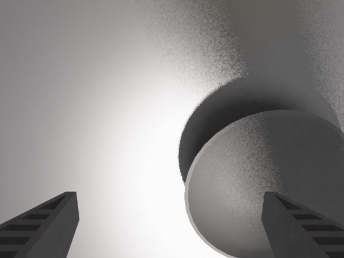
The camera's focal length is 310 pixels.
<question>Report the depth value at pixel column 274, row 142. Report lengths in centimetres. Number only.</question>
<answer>26.1</answer>
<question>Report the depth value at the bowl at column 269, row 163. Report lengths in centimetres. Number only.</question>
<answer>26.7</answer>
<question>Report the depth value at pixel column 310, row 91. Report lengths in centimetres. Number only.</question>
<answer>25.1</answer>
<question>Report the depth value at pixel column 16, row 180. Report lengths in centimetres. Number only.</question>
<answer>27.6</answer>
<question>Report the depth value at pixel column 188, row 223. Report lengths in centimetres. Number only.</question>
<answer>29.2</answer>
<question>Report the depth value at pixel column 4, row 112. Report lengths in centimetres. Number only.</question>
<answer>25.5</answer>
